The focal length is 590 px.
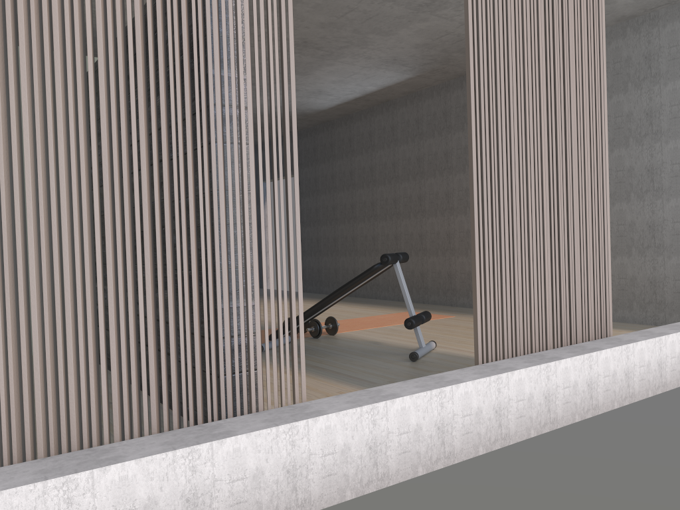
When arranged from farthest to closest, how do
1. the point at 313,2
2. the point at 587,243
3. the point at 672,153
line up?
the point at 672,153 → the point at 313,2 → the point at 587,243

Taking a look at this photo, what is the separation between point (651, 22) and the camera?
17.0 feet

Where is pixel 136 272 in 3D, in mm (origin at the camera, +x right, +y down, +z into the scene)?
(-1200, 104, 3473)

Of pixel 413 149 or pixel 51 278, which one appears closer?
pixel 51 278

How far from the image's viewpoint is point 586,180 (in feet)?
10.5

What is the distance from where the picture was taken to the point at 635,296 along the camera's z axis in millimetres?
5388

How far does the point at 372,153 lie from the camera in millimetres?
8457

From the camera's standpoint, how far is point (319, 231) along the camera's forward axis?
969cm

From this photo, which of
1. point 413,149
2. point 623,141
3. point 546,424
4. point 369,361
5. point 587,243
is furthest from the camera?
point 413,149

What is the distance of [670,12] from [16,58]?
5.26m

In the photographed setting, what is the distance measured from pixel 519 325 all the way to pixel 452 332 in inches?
95.4

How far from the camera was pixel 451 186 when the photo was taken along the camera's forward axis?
7214mm

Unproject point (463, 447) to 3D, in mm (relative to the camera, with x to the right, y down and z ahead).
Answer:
(491, 769, 2347)

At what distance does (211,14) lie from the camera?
2.50m

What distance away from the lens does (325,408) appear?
80.5 inches

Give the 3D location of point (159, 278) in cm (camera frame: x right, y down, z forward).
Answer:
(-57, 7, 186)

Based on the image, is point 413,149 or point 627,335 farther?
point 413,149

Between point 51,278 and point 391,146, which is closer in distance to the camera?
point 51,278

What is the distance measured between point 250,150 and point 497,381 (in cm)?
139

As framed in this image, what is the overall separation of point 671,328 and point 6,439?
11.3ft

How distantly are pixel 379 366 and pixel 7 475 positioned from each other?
2.66 metres

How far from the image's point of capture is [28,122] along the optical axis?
165 cm

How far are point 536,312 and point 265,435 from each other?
5.47ft
